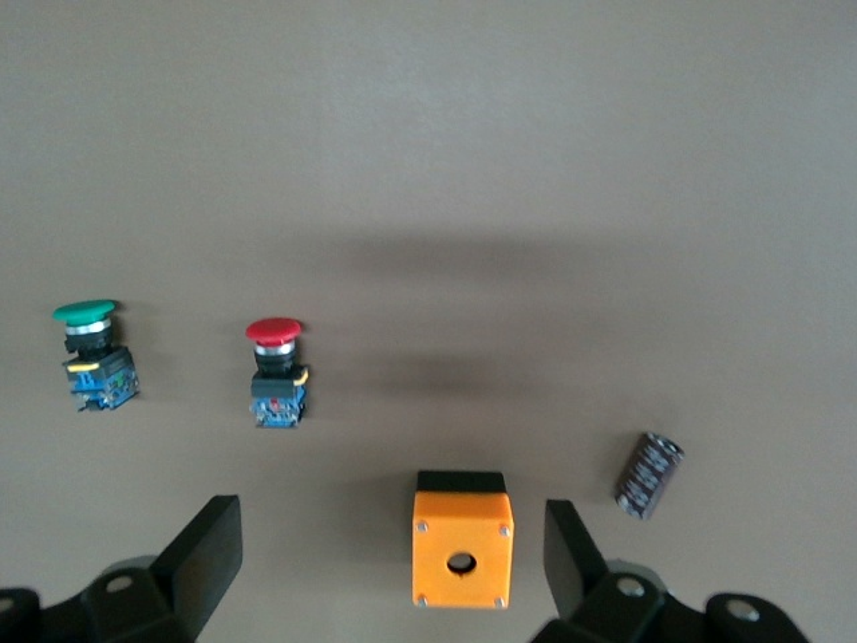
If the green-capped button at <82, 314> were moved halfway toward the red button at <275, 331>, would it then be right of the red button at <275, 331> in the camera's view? no
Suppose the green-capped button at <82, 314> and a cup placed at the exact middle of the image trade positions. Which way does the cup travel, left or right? left
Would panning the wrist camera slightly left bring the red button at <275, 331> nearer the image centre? yes
